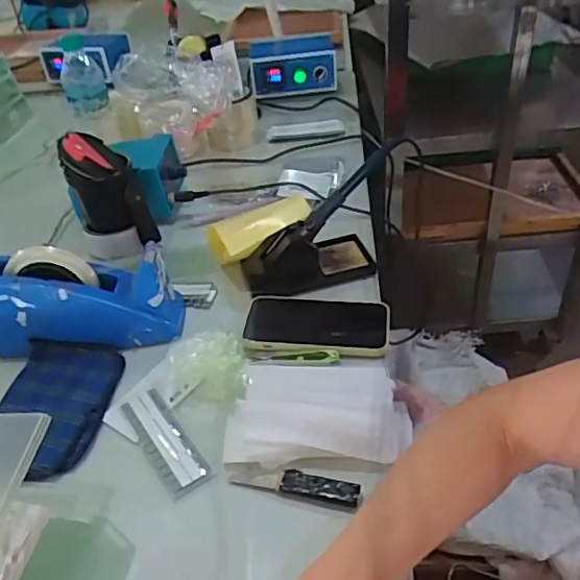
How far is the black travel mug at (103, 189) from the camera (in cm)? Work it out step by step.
Edges: (60, 137), (159, 241)
Physical span: about 19.4 cm
Apparent span = sqrt((159 - 60)^2 + (241 - 137)^2) = 144 px
Focal length: about 590 px
Distance = focal length * physical span / apparent span = 590 * 19.4 / 144 = 79.5 cm
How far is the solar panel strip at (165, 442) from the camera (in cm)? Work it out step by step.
Edges: (133, 396), (194, 487)
Physical span: about 10.6 cm
Apparent span = sqrt((194 - 133)^2 + (487 - 396)^2) = 110 px
Distance = focal length * physical span / apparent span = 590 * 10.6 / 110 = 56.9 cm
